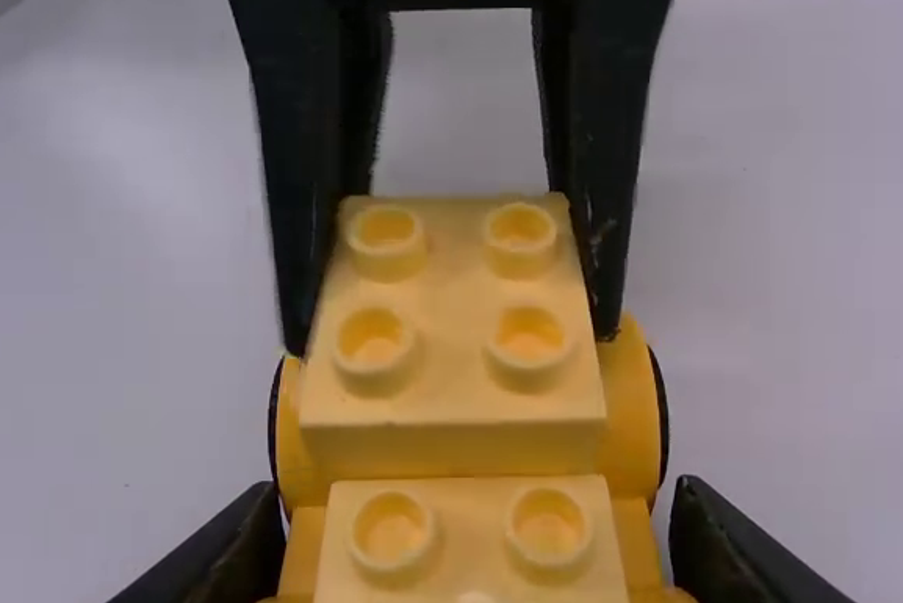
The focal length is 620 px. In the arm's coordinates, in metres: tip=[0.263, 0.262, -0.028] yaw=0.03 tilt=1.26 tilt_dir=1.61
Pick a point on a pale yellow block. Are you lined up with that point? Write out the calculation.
Pale yellow block: at (485, 569)
Spot straight below the gripper: (480, 515)
Error right in the picture ≈ 0.001 m
Error up in the picture ≈ -0.020 m
Picture right, in the arm's axes = (cos(yaw), sin(yaw)) = (cos(0.03), sin(0.03)) = (1.000, 0.030)
Picture up, in the arm's axes = (-sin(yaw), cos(yaw)) = (-0.030, 1.000)
Move = error right × picture right + error up × picture up = 0.001 × (1.000, 0.030) + (-0.020) × (-0.030, 1.000) = (0.002, -0.020) m
Target = tip + move = (0.263, 0.262) + (0.002, -0.020) = (0.265, 0.242) m
Distance to move = √(0.002² + (-0.020)²) = 0.02010 m
Lined up (within 0.02 m)? 0.02010 ≥ 0.02, so no
